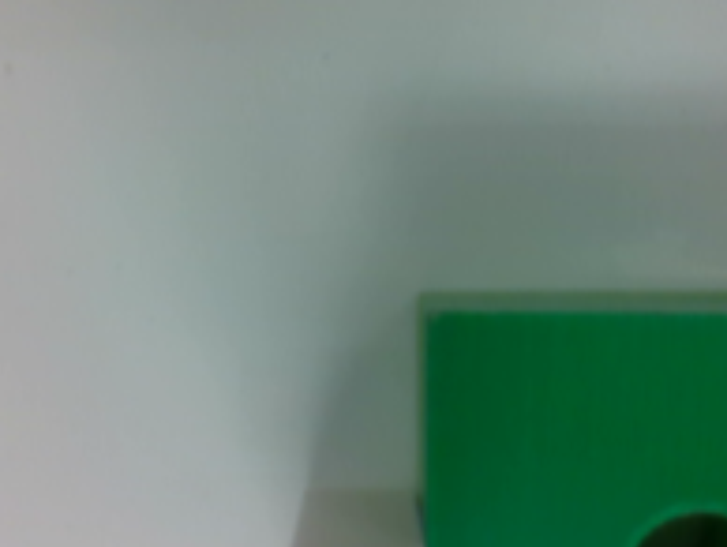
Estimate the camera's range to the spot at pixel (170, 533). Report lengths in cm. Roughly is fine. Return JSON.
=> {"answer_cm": 16}
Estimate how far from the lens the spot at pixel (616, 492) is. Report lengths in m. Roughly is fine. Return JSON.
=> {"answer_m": 0.13}
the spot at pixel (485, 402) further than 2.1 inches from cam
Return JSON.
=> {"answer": true}
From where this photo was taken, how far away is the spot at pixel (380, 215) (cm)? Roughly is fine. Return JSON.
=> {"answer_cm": 15}
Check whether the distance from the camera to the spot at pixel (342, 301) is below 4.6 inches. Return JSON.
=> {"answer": false}
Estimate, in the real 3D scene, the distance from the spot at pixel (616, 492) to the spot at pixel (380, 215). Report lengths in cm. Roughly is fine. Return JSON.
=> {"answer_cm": 5}
